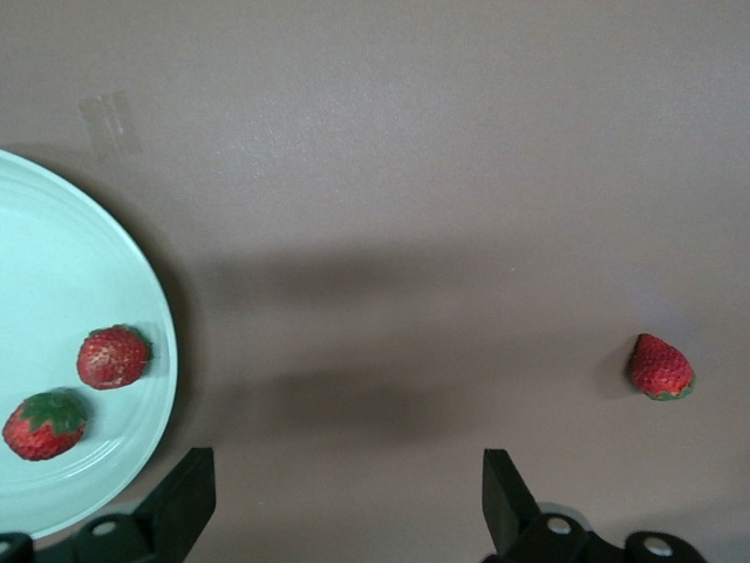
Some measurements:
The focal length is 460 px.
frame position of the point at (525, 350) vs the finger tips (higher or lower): higher
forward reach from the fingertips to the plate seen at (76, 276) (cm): 7
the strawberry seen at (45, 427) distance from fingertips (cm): 16
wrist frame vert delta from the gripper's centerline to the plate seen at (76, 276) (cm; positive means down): -6
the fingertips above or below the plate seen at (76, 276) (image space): below
